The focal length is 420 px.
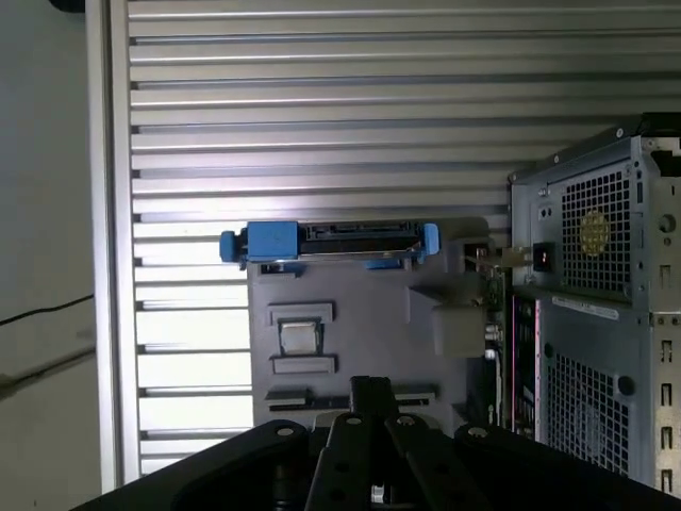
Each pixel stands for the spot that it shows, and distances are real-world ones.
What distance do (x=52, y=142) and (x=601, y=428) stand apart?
1394 mm

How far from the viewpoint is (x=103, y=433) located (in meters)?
0.377

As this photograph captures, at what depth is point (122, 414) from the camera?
1.245ft

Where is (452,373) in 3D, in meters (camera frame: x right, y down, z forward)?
(0.099, 0.100, 0.373)

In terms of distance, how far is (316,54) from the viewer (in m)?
0.376

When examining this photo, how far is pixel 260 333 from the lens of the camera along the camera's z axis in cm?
37.0

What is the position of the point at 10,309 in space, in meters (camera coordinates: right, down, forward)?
(-0.928, 0.136, 1.164)

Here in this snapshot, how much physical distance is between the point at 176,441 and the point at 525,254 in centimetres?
33.6

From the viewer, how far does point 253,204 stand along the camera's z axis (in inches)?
14.88

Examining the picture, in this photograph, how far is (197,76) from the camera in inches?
14.79

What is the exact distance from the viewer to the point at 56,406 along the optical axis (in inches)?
46.14

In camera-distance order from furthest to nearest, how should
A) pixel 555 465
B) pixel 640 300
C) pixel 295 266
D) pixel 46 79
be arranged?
pixel 46 79 → pixel 295 266 → pixel 640 300 → pixel 555 465

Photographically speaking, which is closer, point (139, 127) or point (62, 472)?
point (139, 127)

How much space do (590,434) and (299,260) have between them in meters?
0.213

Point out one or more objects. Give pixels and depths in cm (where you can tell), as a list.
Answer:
- fixture (363, 319): 37.2 cm
- ram (492, 319)

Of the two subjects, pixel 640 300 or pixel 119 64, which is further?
pixel 119 64

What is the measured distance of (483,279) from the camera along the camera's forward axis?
0.355 m

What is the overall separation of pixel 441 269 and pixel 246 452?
300 mm
